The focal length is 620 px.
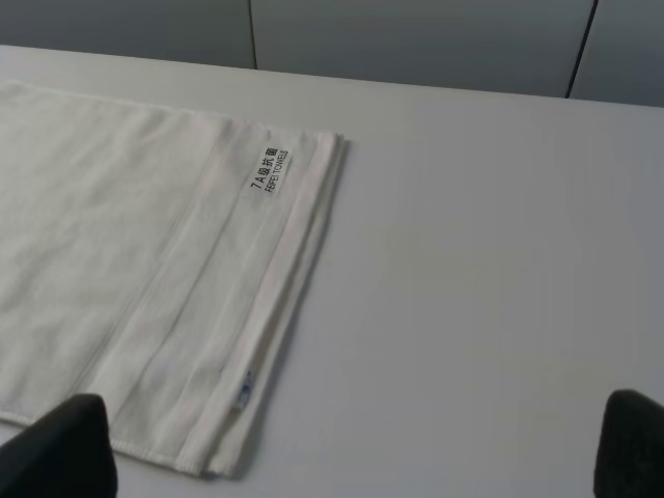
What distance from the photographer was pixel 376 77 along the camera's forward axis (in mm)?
806

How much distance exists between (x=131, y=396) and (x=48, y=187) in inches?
9.24

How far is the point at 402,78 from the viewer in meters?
0.801

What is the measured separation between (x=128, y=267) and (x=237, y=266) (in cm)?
8.4

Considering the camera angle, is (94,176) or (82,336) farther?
(94,176)

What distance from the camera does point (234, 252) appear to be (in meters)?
0.500

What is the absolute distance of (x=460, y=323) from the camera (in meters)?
0.456

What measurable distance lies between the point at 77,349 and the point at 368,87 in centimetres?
39.3

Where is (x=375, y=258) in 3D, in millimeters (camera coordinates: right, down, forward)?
(36, 4, 498)

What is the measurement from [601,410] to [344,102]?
1.253 feet

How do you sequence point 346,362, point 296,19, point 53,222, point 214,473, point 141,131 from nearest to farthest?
point 214,473, point 346,362, point 53,222, point 141,131, point 296,19

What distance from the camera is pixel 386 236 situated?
515mm

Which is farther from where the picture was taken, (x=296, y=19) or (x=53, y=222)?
(x=296, y=19)

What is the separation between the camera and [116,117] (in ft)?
2.030

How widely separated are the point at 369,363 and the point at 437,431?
6.4cm

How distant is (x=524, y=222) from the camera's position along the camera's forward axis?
526mm

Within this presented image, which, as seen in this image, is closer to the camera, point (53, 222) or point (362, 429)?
point (362, 429)

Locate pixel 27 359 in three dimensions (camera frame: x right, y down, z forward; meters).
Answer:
(-0.207, 0.073, 0.433)

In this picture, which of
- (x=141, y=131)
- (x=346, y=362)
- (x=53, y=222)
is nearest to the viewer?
(x=346, y=362)

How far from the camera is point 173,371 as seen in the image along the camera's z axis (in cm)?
42.6

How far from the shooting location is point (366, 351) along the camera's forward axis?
1.446ft

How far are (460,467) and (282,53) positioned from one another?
23.14 inches

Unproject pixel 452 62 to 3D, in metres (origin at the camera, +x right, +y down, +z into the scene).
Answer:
(0.151, -0.235, 0.775)
